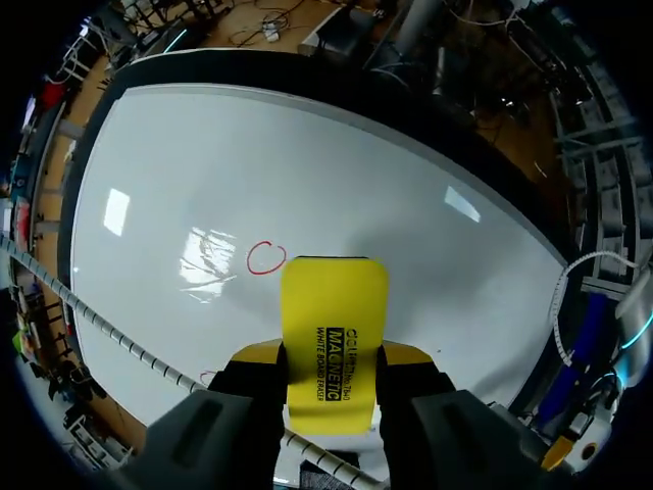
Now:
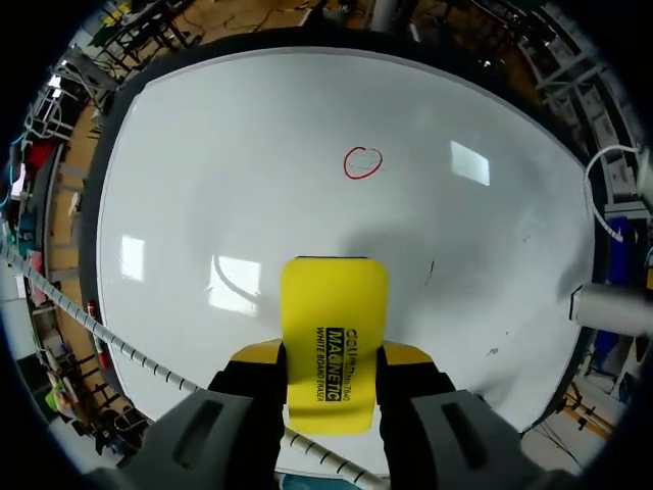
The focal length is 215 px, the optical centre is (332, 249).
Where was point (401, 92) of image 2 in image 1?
[337, 174]
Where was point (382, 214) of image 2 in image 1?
[271, 312]
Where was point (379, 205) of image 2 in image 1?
[269, 303]
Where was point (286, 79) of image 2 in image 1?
[221, 136]
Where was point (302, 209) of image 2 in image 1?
[208, 289]
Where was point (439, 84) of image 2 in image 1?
[397, 162]
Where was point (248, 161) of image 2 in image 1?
[174, 230]
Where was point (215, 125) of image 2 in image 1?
[157, 177]
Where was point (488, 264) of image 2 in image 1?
hidden
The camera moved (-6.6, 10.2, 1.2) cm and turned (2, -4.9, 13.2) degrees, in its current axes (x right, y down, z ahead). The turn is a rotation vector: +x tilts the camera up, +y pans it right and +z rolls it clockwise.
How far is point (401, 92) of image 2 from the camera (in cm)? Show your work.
Same point in image 1: (337, 174)
Lens distortion: too large to triangulate
Estimated depth ≈ 17.0 cm
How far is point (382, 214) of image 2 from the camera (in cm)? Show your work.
Same point in image 1: (271, 312)
Lens distortion: small
Without the rotation = (271, 312) rotated by (-2, 4.9, -13.2) degrees = (306, 329)
Shift in y = 329 − 214 = 115 px
Pixels from centre = 329 − 249 = 80 px
Depth = (focal length × move down − pixels from centre × move ahead) / shift = (215 × 10.2 − 80 × 1.2) / 115 = (2193 − 96) / 115 = 2097 / 115 = 18.2 cm
